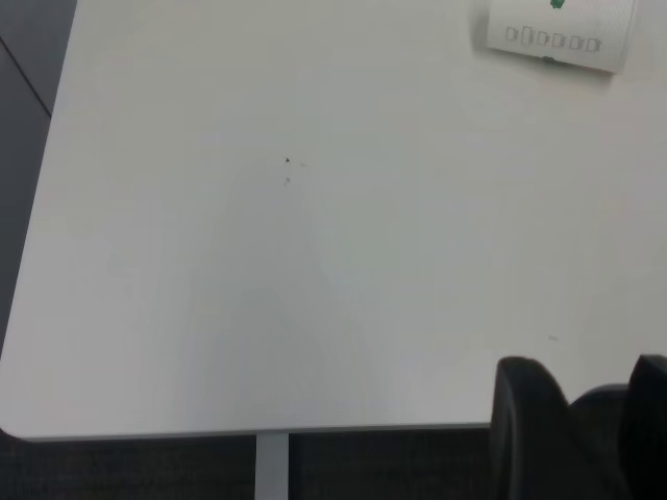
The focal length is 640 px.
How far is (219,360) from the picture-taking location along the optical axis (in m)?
0.492

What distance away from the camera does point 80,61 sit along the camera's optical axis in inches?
24.50

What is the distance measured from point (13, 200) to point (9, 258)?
9.5 cm

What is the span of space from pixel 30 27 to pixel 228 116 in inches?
23.89

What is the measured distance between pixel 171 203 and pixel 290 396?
0.200 meters

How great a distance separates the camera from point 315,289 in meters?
0.515

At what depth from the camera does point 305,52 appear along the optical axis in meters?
0.619

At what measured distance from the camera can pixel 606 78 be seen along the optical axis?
59.4 cm

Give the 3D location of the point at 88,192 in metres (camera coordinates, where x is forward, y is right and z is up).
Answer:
(0.561, -0.220, 0.057)

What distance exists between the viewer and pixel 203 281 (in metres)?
0.521

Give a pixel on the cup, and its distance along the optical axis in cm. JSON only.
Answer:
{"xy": [561, 30], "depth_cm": 56.1}

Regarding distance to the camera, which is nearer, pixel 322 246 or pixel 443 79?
pixel 322 246

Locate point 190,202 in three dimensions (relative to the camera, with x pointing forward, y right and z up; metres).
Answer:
(0.553, -0.130, 0.048)

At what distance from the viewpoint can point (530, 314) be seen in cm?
50.0

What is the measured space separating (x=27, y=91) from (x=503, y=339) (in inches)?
35.51

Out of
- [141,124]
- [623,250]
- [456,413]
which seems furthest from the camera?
[141,124]

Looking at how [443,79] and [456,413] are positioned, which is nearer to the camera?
[456,413]

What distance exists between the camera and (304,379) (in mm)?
484
